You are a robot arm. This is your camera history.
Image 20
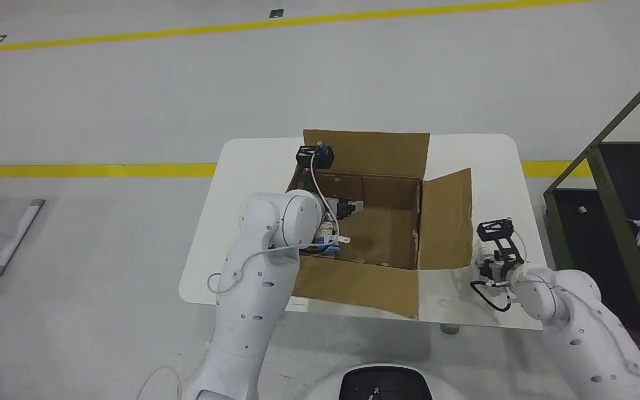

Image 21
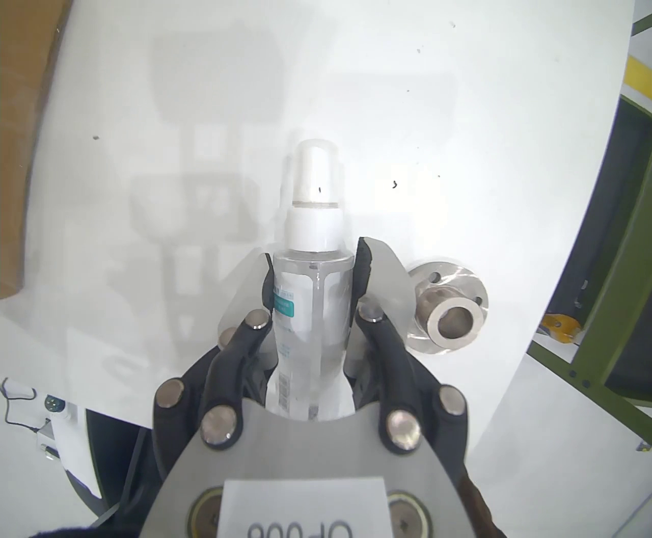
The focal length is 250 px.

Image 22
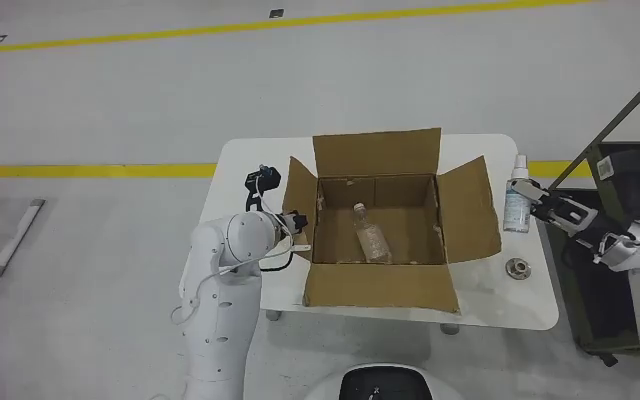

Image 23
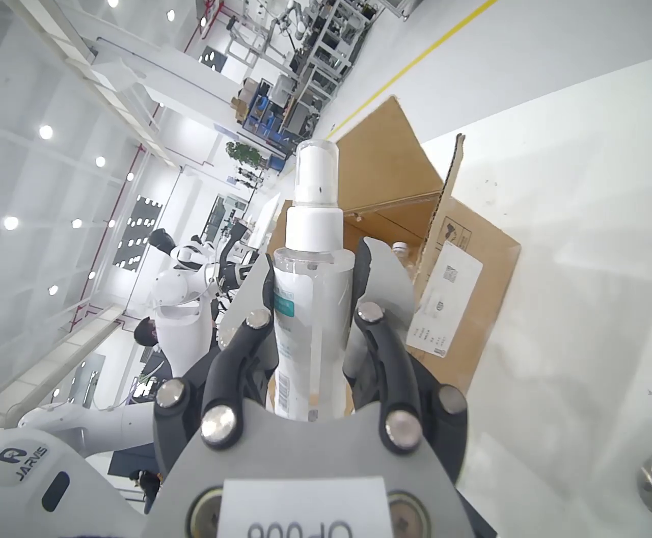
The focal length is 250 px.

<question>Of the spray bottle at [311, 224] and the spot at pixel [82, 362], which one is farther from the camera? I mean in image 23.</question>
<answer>The spot at pixel [82, 362].</answer>
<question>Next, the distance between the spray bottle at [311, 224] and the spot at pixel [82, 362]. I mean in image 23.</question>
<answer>About 976.4 cm.</answer>
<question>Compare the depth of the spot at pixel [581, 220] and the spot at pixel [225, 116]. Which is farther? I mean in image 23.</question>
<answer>The spot at pixel [225, 116].</answer>
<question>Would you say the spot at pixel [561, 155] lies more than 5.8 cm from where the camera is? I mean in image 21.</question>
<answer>Yes.</answer>
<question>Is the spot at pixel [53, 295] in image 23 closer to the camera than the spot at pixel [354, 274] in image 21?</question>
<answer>No.</answer>
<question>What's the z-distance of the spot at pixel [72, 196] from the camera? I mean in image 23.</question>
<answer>About 561.9 cm.</answer>
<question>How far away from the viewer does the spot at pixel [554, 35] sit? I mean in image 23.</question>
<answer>About 98.1 cm.</answer>
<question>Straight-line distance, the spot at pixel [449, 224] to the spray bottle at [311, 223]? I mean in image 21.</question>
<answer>About 8.8 cm.</answer>
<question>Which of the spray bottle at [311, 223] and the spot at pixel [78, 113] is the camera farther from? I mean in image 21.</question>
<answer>The spot at pixel [78, 113].</answer>
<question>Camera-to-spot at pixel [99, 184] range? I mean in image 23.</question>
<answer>About 633.6 cm.</answer>
